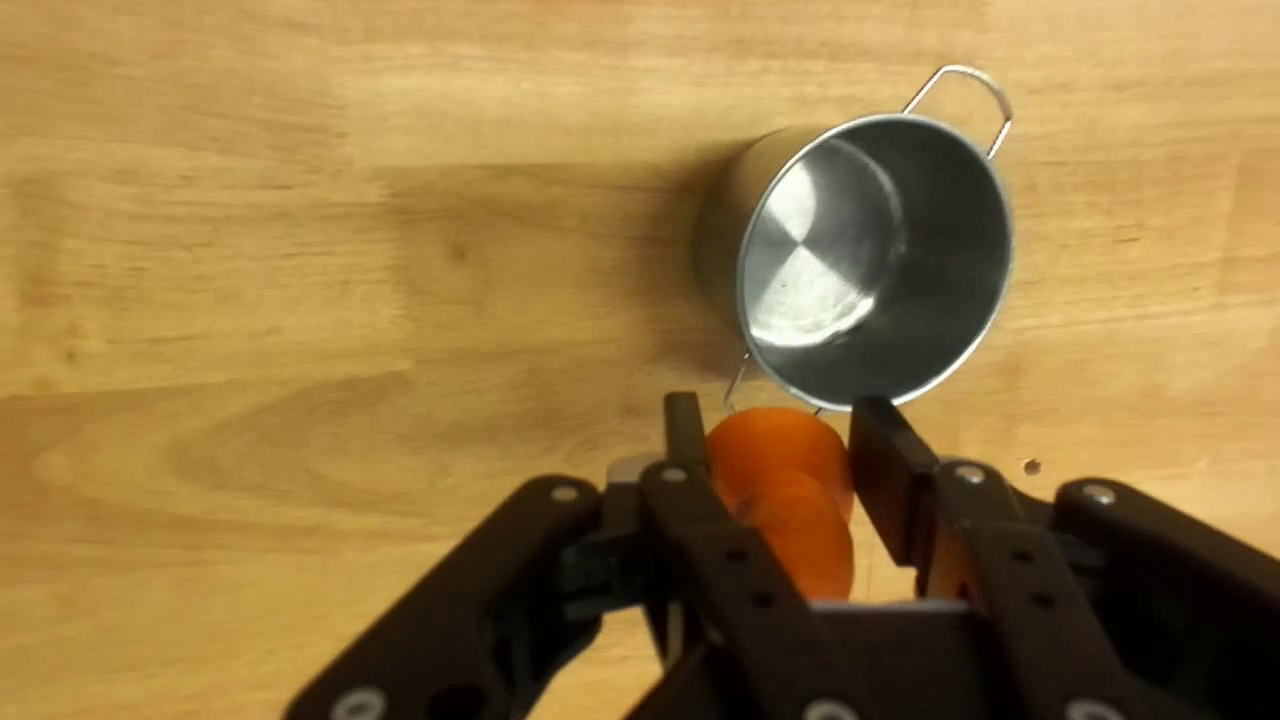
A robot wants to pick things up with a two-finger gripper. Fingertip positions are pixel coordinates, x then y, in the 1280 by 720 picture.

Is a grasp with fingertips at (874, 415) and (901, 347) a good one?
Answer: No

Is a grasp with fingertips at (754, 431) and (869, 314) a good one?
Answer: Yes

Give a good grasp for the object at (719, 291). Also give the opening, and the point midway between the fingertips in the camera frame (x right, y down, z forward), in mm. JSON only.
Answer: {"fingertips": [[842, 186], [895, 59]], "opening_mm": 44, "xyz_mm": [77, -81, 249]}

